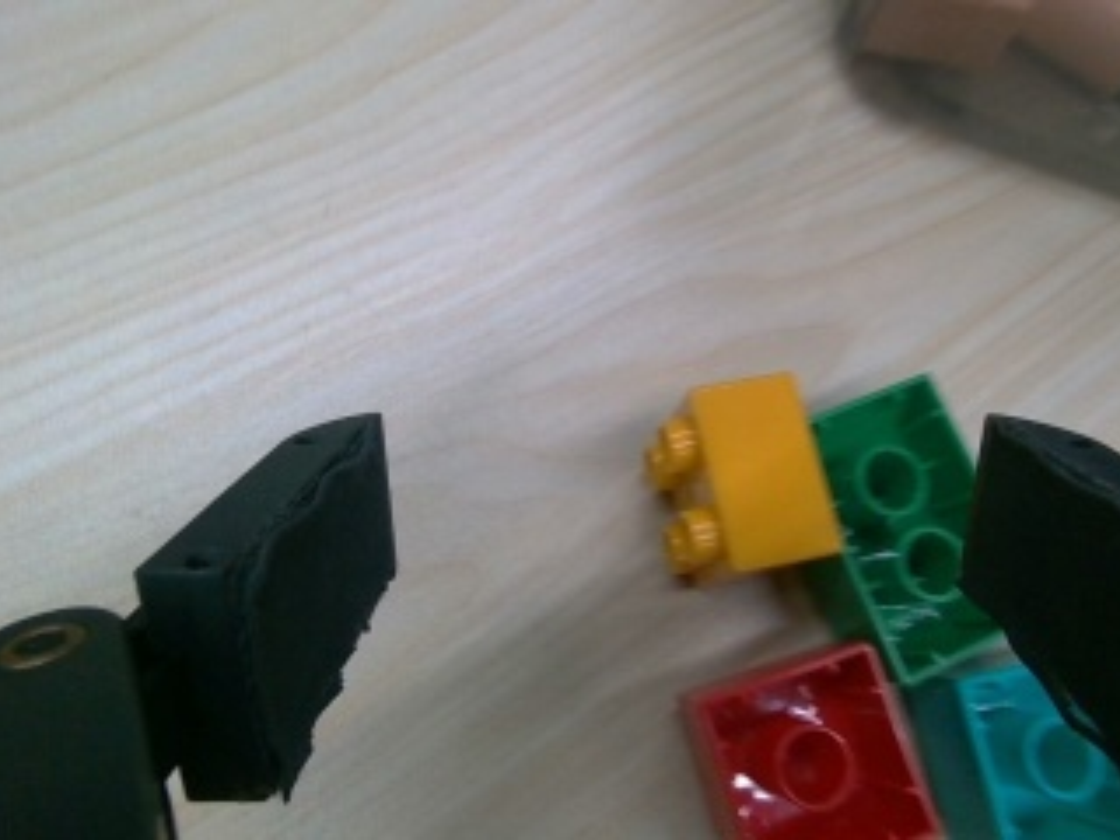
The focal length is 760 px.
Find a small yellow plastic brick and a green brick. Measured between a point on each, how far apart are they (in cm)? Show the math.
Small yellow plastic brick: pixel (733, 453), depth ≈ 12.5 cm
Green brick: pixel (890, 603), depth ≈ 13.4 cm
Gap in the image plane ≈ 4.0 cm
Depth gap = 13.4 - 12.5 = 0.9 cm
Total distance = √(gap in the image plane² + depth gap²) = √(4.0² + 0.9²) = 4.1 cm
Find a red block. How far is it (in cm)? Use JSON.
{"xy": [810, 768], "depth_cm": 12.5}
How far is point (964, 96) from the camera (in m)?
0.190
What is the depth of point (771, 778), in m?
0.121
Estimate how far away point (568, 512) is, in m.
0.152
